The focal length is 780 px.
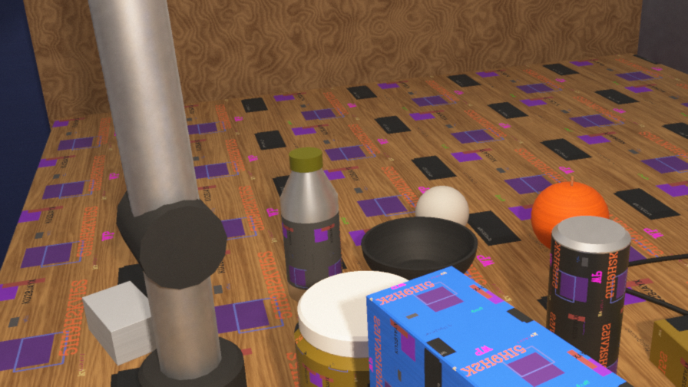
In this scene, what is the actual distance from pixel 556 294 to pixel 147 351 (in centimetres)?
34.3

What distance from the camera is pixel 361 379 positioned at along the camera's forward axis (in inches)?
17.78

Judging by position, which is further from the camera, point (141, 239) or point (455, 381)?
point (141, 239)

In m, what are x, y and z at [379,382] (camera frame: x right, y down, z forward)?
(0.018, 0.096, 0.394)

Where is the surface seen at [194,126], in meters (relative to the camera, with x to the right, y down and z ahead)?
(-0.237, -0.107, 1.234)

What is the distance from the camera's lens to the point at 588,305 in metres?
0.536

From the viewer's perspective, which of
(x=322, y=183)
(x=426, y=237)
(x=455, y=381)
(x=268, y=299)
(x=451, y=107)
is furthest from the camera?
(x=451, y=107)

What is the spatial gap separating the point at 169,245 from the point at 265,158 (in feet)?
1.889

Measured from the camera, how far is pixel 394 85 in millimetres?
1390

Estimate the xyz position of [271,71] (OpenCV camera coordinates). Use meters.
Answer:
(-0.128, -0.214, 1.366)

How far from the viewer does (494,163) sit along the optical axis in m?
1.021

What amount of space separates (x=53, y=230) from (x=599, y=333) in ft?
2.069

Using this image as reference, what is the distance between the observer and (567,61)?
1.484 m

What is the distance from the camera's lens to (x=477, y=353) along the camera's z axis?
333 mm

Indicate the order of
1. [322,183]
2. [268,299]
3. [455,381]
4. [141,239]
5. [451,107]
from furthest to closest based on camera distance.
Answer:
[451,107] → [268,299] → [322,183] → [141,239] → [455,381]

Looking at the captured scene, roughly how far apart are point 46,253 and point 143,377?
0.334 meters

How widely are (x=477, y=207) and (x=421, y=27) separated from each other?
23.23 inches

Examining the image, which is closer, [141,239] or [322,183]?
[141,239]

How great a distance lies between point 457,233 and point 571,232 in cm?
23.9

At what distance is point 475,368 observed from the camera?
0.324 m

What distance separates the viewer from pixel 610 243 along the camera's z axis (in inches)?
20.53

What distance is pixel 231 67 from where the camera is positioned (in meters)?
1.347
